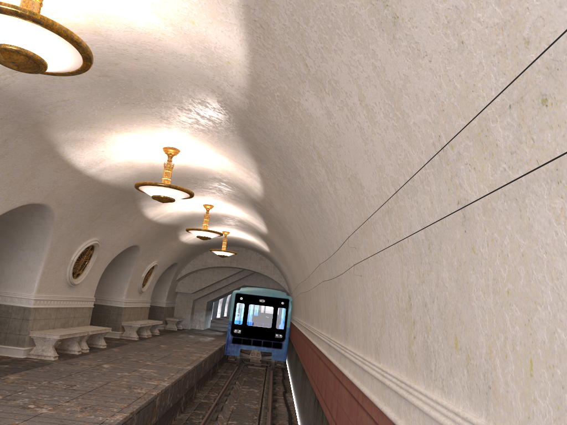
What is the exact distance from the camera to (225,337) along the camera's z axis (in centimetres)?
2078

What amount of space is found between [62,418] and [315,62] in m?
5.06

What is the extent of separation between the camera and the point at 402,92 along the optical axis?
2.10 meters

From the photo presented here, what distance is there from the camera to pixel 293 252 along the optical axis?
11.1 metres

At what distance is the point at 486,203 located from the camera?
1604mm

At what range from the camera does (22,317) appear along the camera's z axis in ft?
32.0

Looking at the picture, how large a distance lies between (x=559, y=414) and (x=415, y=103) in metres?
1.25

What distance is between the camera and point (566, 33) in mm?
1084

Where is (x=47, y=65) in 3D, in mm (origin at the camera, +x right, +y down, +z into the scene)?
(-1783, -1110, 3708)

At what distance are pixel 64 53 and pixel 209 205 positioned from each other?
31.4 ft

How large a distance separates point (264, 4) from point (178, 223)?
12.6 meters

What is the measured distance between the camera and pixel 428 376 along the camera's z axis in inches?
90.1

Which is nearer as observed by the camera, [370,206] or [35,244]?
[370,206]

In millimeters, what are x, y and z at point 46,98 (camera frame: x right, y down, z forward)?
(-2978, -1439, 6178)

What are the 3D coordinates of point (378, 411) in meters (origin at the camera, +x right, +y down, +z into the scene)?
(0.63, 1.33, 3.27)

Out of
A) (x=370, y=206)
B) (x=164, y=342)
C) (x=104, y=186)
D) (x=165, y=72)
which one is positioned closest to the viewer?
(x=370, y=206)

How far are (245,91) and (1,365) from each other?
23.1ft

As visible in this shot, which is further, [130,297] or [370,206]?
[130,297]

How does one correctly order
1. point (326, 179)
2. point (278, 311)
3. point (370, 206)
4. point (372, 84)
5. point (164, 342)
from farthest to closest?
point (278, 311), point (164, 342), point (326, 179), point (370, 206), point (372, 84)

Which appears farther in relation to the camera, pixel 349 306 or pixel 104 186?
pixel 104 186

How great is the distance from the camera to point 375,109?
2.51 m

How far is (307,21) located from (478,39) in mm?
1509

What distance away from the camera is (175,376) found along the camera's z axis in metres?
9.49
